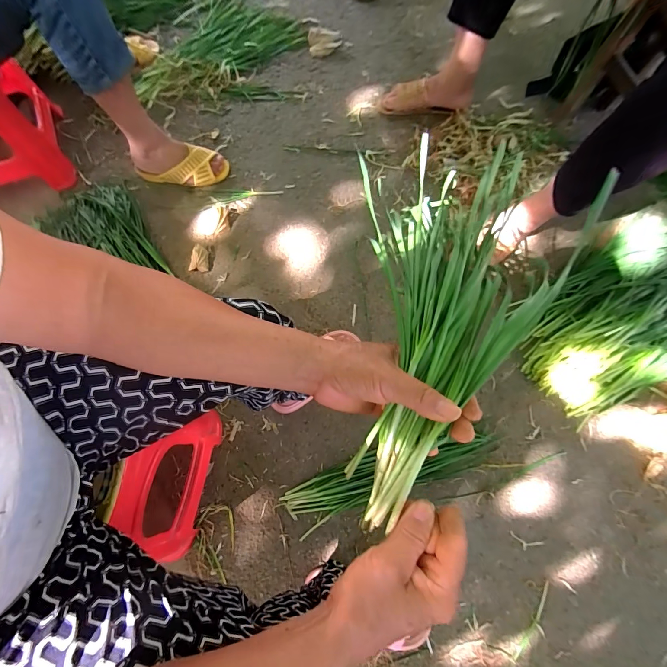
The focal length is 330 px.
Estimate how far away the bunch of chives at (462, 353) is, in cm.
28.0
